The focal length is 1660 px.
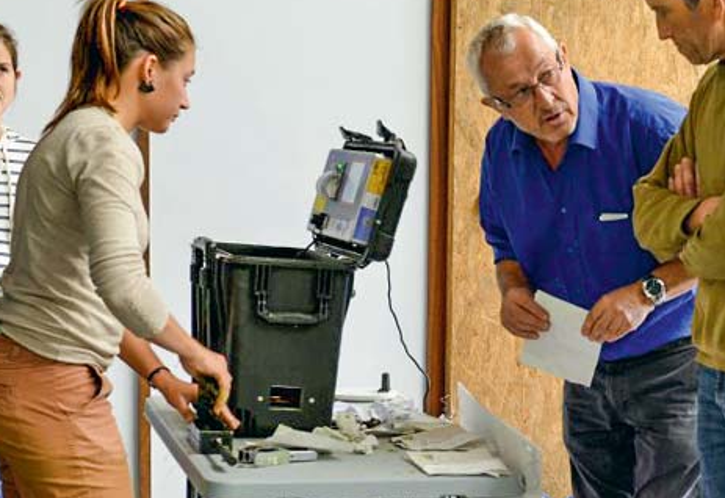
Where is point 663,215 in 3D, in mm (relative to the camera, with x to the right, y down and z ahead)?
(521, -59, 2860)

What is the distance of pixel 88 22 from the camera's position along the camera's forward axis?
2.93m

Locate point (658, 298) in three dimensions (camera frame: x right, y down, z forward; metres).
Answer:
(0.55, 0.09, 3.08)

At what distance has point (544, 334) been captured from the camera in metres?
3.31

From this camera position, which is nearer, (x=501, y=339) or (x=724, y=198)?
(x=724, y=198)

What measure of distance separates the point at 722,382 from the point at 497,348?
101 inches

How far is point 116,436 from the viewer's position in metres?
3.04

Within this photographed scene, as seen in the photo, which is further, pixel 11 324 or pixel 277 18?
pixel 277 18

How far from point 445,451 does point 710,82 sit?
0.82m

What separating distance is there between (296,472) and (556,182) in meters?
0.86

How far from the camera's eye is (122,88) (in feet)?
9.62

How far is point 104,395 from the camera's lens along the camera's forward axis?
3.00m

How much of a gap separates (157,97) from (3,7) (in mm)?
2206

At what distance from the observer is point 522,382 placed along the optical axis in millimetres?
5391

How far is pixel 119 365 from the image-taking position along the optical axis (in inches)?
202

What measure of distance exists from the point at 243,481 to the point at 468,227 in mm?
2629

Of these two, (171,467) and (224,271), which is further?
(171,467)

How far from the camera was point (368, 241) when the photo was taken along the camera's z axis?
10.4ft

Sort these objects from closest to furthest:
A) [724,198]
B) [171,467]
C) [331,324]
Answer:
[724,198], [331,324], [171,467]

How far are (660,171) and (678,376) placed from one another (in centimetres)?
45

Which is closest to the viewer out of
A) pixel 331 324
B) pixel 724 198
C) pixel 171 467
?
pixel 724 198

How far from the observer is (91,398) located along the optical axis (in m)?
2.97

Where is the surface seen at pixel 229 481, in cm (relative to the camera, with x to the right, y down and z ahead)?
(-23, 39, 281)
